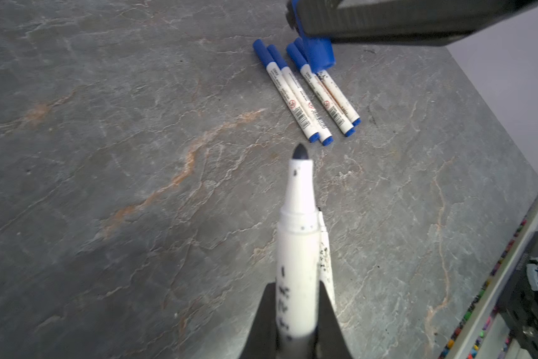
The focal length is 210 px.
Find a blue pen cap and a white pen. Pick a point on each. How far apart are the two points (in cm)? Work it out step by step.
Blue pen cap: at (295, 55), depth ≈ 27.6 cm
White pen: at (297, 281), depth ≈ 6.2 cm
Offset in the image plane ≈ 17.5 cm
Depth offset = 27.6 - 6.2 = 21.4 cm
Total distance = sqrt(offset in the image plane^2 + depth offset^2) = sqrt(17.5^2 + 21.4^2) = 27.6 cm
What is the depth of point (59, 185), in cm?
15.4
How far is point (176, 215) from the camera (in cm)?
17.4
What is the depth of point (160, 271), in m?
0.157
